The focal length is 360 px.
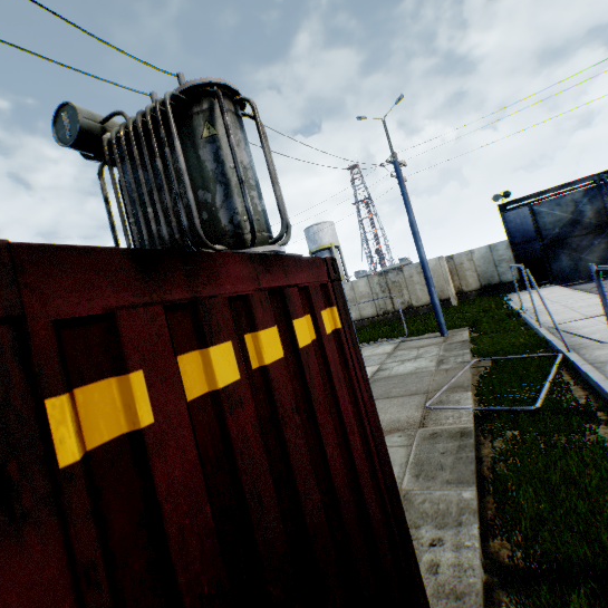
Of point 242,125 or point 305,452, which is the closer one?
point 305,452

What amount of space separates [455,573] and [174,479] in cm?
347

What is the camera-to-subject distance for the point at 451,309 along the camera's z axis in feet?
69.1

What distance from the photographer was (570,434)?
18.4 feet

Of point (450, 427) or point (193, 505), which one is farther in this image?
point (450, 427)

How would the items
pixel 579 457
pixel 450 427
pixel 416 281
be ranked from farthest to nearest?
pixel 416 281 > pixel 450 427 > pixel 579 457

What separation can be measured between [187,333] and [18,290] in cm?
58

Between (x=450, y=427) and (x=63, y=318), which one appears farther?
(x=450, y=427)

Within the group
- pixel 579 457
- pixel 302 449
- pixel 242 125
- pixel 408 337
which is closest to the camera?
pixel 302 449

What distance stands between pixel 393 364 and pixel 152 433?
39.6ft

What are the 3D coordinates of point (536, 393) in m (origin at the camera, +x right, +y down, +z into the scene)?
(4.43, 1.70, 7.13)

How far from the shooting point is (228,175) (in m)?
5.48

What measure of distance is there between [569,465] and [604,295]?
2.52 meters

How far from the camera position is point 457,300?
2661cm

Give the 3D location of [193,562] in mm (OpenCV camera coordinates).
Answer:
(-333, 769, 1083)

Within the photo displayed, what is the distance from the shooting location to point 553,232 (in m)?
24.0

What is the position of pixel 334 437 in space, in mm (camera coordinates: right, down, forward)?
(170, 783, 2142)

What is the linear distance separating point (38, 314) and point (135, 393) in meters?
0.34

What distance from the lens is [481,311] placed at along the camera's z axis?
721 inches

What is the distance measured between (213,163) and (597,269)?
19.2ft

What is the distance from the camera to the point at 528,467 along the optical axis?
4959mm

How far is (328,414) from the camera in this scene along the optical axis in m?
2.15

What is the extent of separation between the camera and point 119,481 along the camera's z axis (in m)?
0.96
